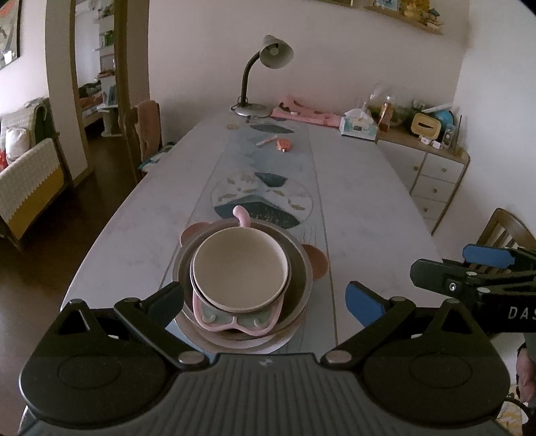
depth of the tissue box (cm): 100.3
camera-nearest of the desk lamp and the curled handle: curled handle
real distance the curled handle located at (242, 216) to the patterned runner located at (268, 187) (cm): 31.2
farther from viewpoint the long white table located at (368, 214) vs the pink cloth: pink cloth
Euclidean the tissue box located at (358, 125)–the cream bowl located at (240, 269) (cm): 96.2
the cream bowl depth from viewpoint (cm): 30.3
